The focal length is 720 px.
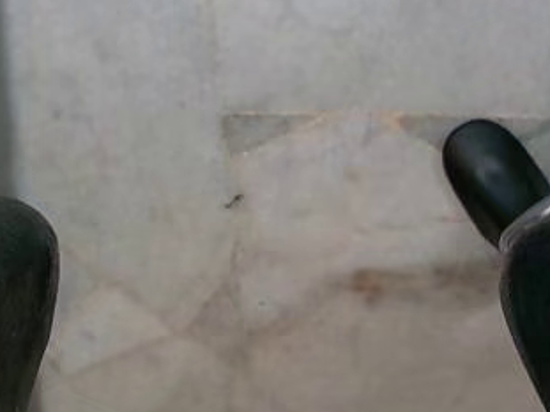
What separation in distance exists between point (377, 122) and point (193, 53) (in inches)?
7.23

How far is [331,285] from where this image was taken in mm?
679

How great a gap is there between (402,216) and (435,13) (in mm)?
181

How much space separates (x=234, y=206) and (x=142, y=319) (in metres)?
0.151

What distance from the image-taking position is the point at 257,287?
692 millimetres

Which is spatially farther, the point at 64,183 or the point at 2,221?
the point at 64,183

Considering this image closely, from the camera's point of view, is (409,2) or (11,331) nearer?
(11,331)

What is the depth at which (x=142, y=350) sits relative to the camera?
72.4 centimetres

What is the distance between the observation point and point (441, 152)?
64.4 centimetres

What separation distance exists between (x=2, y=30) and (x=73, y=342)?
0.327 m

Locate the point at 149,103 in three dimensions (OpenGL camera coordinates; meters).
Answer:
(-0.122, 0.099, -0.690)

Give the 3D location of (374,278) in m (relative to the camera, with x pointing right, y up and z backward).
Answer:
(0.090, -0.067, -0.670)

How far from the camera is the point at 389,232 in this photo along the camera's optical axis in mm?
662

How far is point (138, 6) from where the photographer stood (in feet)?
2.233

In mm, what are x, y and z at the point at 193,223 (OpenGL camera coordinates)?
(-79, -17, -696)

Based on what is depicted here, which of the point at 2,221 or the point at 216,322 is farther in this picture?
the point at 216,322

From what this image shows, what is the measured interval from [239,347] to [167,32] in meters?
0.311

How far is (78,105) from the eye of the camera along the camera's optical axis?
705mm

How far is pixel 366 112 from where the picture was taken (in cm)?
65.2

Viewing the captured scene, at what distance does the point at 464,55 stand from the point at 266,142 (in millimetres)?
191

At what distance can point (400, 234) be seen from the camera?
2.168ft
